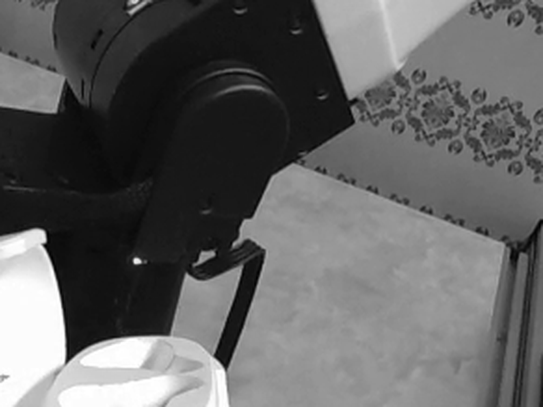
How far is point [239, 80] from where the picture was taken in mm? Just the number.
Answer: 179
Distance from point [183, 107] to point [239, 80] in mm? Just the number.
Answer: 15
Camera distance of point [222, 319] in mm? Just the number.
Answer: 524
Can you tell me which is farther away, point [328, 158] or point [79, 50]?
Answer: point [328, 158]
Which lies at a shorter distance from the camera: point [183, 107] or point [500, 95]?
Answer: point [183, 107]
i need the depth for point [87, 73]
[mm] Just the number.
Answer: 193
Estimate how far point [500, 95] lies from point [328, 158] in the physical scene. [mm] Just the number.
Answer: 182
